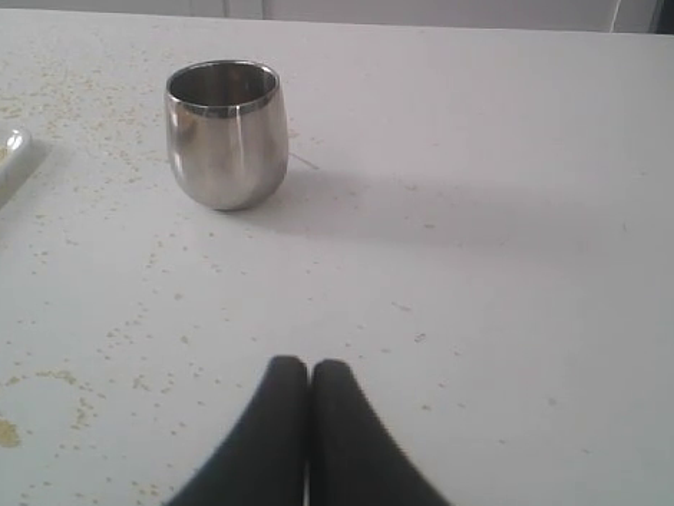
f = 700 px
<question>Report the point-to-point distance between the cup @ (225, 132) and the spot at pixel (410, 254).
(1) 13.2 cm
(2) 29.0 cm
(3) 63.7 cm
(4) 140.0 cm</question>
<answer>(1) 13.2 cm</answer>
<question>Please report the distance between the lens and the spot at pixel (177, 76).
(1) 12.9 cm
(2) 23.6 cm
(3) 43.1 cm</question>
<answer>(3) 43.1 cm</answer>
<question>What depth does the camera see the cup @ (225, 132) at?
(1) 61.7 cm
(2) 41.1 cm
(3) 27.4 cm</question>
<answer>(2) 41.1 cm</answer>
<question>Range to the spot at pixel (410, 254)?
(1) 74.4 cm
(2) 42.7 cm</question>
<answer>(2) 42.7 cm</answer>
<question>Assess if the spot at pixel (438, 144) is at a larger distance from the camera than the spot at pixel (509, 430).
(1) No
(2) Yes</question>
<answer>(2) Yes</answer>
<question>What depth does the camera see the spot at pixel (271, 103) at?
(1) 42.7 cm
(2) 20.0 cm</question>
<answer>(1) 42.7 cm</answer>
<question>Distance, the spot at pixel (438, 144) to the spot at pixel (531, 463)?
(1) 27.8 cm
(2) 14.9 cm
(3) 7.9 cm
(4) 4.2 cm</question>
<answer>(1) 27.8 cm</answer>
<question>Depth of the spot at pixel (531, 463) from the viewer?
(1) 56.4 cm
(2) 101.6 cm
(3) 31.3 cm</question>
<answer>(3) 31.3 cm</answer>
